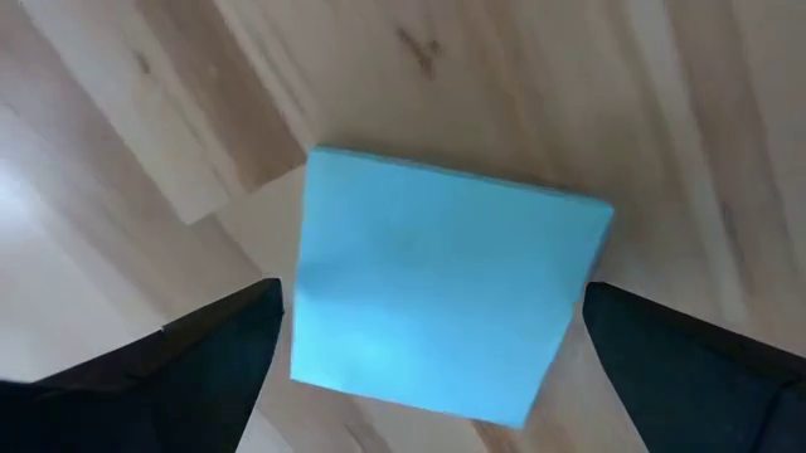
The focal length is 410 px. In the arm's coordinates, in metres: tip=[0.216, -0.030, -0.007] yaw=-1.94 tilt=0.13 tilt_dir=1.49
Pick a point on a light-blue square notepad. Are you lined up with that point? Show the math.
Light-blue square notepad: pixel (446, 253)
Going straight down, the gripper lands at: (444, 295)
Error right in the image ≈ 0.000 m
Error up in the image ≈ 0.013 m
Image right, in the arm's axes = (cos(yaw), sin(yaw)) = (cos(-1.94), sin(-1.94)) = (-0.361, -0.933)
Image up, in the arm's axes = (-sin(yaw), cos(yaw)) = (0.933, -0.361)
Move = error right · image right + error up · image up = 0.000 · (-0.361, -0.933) + 0.013 · (0.933, -0.361) = (0.012, -0.005) m
Target = tip + move = (0.216, -0.030) + (0.012, -0.005) = (0.228, -0.035) m
Distance to move = √(0.012² + (-0.005)²) = 0.013 m
Lined up (within 0.02 m)? 0.013 < 0.02, so yes
